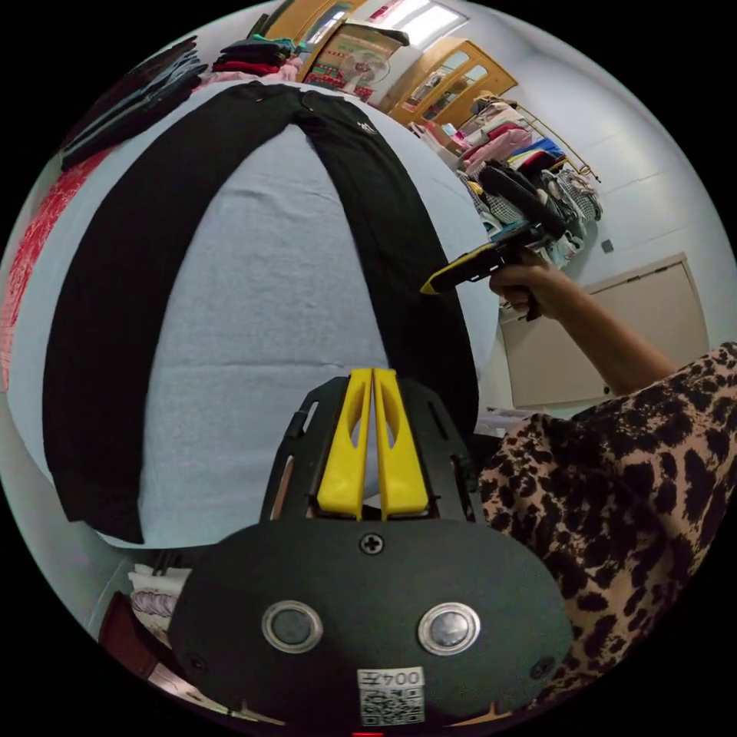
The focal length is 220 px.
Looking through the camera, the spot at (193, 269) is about 155mm away.
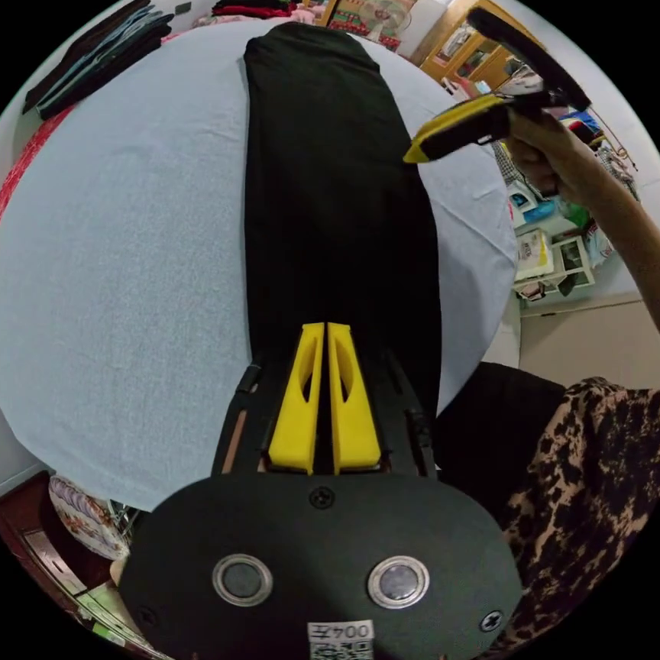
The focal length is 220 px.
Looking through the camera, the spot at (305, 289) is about 159mm away.
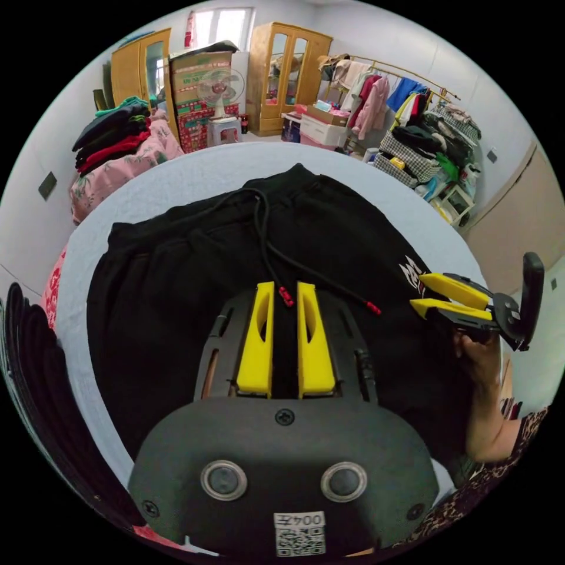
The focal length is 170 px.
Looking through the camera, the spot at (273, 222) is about 181mm away.
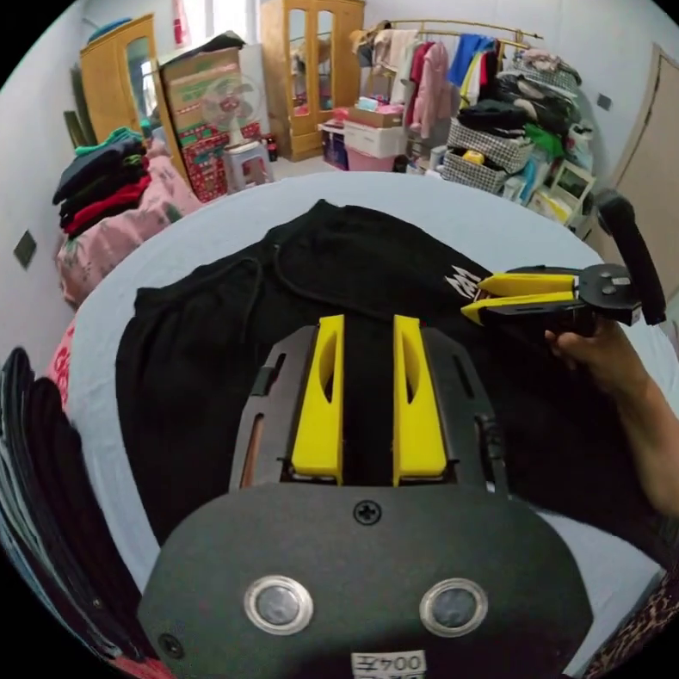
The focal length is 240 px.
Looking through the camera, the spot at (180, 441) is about 183mm away.
